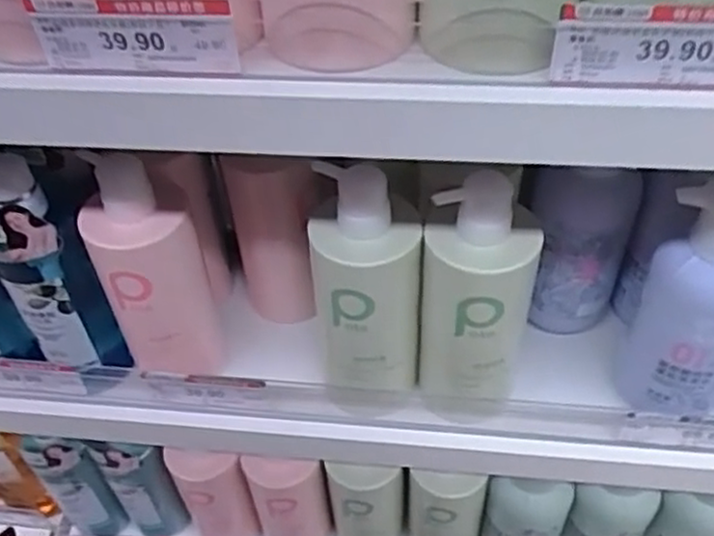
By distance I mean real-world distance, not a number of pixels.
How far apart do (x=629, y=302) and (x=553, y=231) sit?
4.44 inches

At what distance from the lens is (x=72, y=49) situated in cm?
36.0

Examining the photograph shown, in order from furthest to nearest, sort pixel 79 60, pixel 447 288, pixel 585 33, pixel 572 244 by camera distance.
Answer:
pixel 572 244 → pixel 447 288 → pixel 79 60 → pixel 585 33

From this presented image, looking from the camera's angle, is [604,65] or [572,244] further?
[572,244]

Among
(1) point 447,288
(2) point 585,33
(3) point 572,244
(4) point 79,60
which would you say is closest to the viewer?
(2) point 585,33

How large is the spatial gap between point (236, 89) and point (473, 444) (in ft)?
1.15

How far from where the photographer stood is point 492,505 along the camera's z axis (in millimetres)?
709

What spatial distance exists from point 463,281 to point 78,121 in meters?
0.25

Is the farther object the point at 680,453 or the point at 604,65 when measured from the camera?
the point at 680,453

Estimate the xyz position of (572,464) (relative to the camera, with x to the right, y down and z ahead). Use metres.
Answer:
(0.169, 0.154, 0.567)

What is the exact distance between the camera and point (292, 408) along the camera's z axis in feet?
1.96

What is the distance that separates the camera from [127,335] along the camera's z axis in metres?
0.58

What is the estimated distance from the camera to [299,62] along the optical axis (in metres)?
0.36

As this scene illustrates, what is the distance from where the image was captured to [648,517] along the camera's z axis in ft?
2.23

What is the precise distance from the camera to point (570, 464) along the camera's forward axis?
0.57m

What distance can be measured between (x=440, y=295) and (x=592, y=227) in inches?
5.37

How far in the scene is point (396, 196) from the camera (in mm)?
523

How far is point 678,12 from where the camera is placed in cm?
31.1

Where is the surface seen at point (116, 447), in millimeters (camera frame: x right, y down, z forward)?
(-230, 172, 693)

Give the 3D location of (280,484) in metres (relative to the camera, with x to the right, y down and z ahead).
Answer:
(-0.074, 0.208, 0.694)

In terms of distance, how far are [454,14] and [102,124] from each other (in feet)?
0.60

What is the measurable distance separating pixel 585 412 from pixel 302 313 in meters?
0.25
